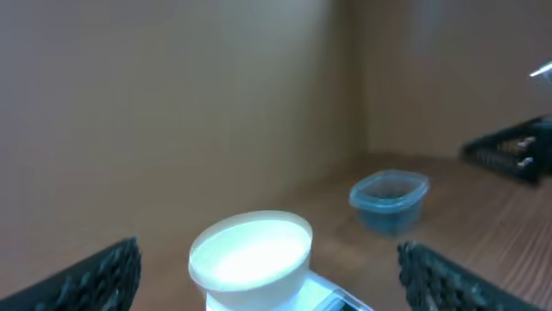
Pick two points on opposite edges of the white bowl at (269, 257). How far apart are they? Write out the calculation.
True span ≈ 14.7 cm
Edge pixels: (189, 260), (308, 260)
Apparent span = 308 - 189 = 119 px
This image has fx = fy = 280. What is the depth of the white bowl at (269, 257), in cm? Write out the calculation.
Depth = focal length · true span / apparent span = 280 · 14.7 / 119 = 34.6 cm
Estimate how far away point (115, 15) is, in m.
0.53
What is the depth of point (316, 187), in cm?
79.1
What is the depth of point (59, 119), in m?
0.50
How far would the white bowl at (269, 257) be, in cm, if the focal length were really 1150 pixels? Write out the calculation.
Depth = focal length · true span / apparent span = 1150 · 14.7 / 119 = 142.1 cm
